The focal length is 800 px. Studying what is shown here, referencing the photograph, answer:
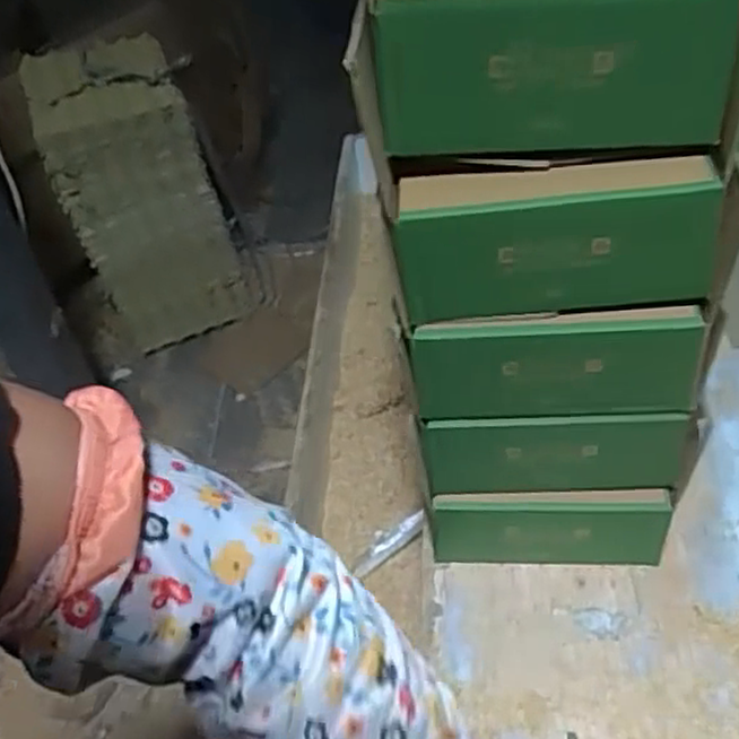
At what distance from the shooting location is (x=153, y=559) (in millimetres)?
273

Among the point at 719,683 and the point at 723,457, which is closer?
the point at 719,683

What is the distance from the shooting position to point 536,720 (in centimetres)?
59.8

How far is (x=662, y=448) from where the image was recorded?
0.568m

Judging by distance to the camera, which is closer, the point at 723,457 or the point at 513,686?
the point at 513,686

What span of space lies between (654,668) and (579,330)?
288 millimetres

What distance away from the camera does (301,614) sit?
0.979ft

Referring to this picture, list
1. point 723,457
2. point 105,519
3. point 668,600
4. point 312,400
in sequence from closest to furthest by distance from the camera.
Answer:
point 105,519 → point 668,600 → point 723,457 → point 312,400

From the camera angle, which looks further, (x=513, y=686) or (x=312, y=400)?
(x=312, y=400)

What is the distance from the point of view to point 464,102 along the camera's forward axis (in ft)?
1.401

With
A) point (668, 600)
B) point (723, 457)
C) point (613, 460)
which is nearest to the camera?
point (613, 460)

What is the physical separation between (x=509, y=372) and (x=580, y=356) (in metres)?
0.047

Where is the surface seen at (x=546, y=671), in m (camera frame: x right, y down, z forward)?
(0.135, 0.229, 0.618)

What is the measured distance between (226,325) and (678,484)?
1397 millimetres

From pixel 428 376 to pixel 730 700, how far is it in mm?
331

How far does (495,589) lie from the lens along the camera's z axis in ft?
2.192

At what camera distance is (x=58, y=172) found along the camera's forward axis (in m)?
1.514

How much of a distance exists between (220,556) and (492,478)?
0.358m

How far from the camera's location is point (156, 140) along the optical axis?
150.6 cm

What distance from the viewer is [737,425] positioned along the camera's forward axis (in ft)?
2.413

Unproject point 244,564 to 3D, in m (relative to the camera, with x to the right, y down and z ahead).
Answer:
(-0.042, 0.066, 0.284)

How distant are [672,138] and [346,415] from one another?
1.950 ft

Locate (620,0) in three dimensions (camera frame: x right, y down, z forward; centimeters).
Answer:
(12.1, -17.8, 36.9)
